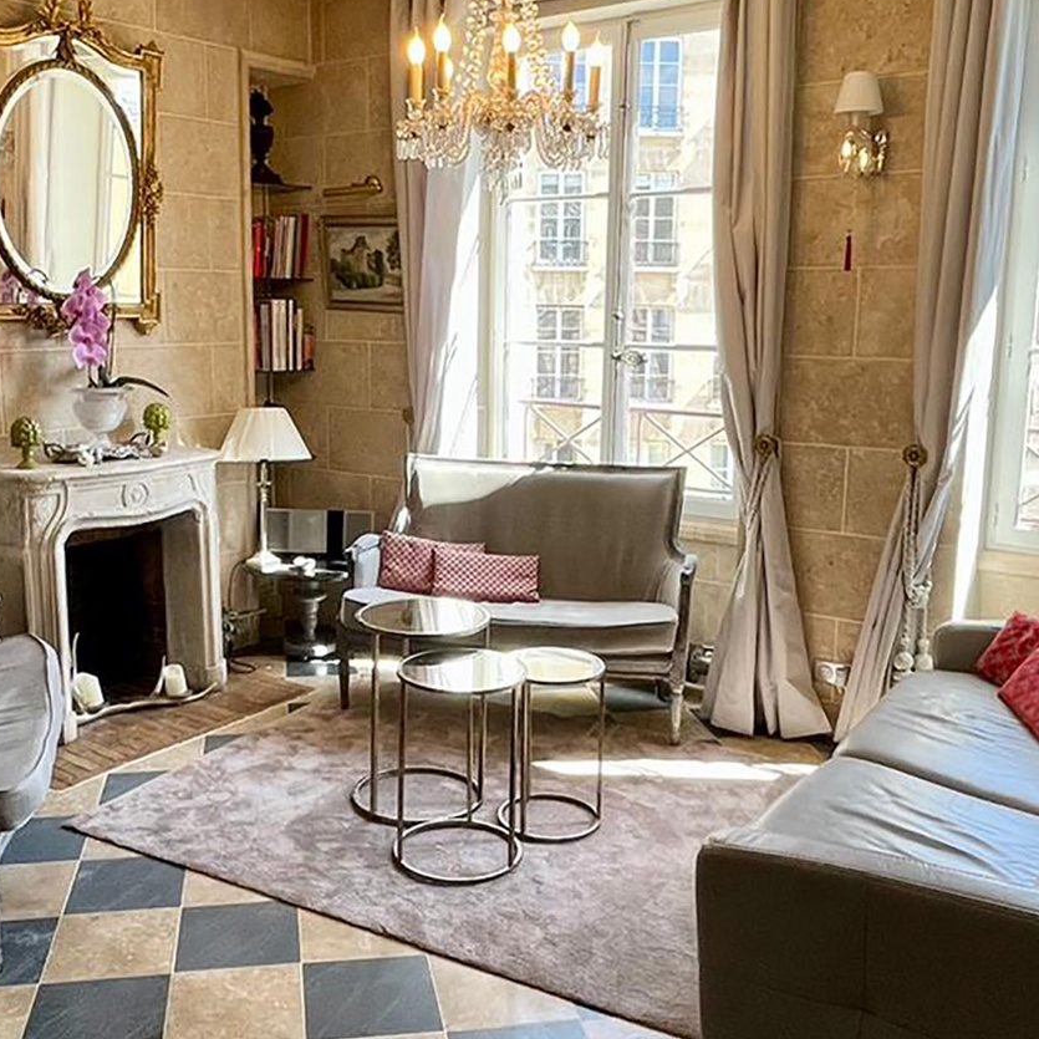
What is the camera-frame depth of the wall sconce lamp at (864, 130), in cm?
374.6
